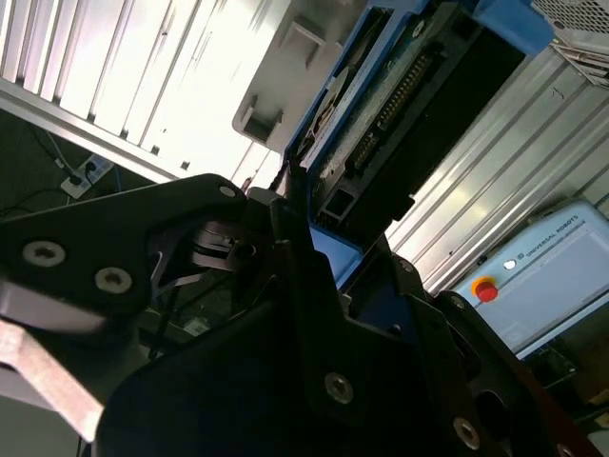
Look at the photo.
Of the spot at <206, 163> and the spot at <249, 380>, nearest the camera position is the spot at <249, 380>.
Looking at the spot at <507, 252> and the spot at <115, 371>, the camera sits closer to the spot at <115, 371>.
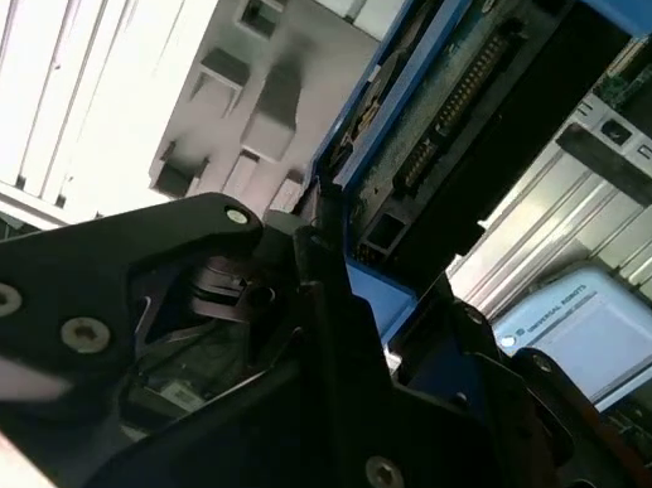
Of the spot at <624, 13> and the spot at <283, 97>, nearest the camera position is the spot at <624, 13>.
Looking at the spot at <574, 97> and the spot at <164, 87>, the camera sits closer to the spot at <574, 97>.
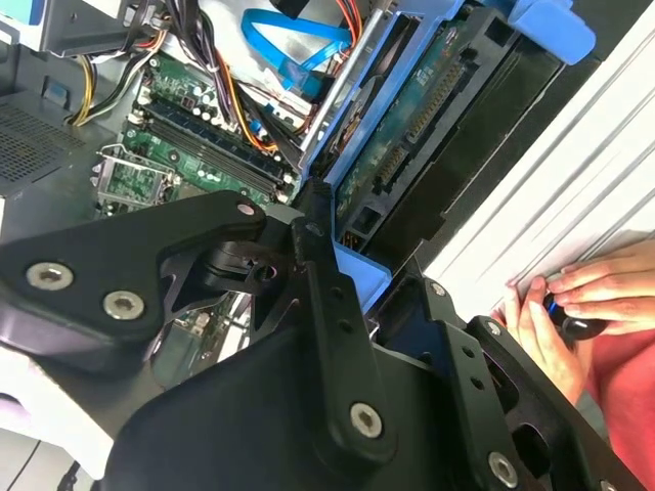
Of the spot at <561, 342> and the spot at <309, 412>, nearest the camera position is the spot at <309, 412>.
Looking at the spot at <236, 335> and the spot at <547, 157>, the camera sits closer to the spot at <547, 157>.
